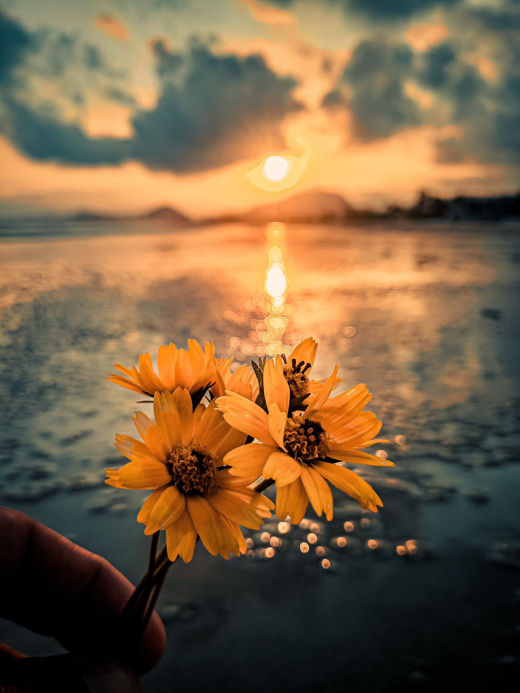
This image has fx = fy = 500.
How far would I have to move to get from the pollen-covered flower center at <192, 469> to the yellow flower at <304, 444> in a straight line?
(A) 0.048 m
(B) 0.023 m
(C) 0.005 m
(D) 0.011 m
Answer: B
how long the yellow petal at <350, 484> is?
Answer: 0.015 m
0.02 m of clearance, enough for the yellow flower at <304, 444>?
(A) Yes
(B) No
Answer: B
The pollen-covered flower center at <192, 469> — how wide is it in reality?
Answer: 0.012 m
